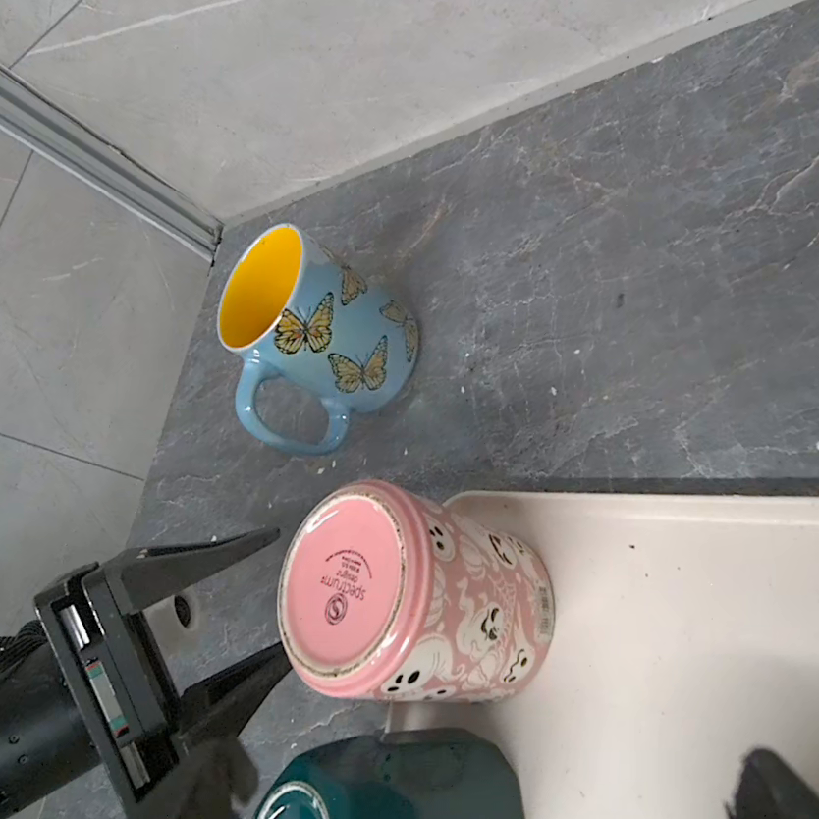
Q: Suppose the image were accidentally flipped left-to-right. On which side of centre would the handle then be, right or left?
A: right
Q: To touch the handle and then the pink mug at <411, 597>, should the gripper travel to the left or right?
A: right
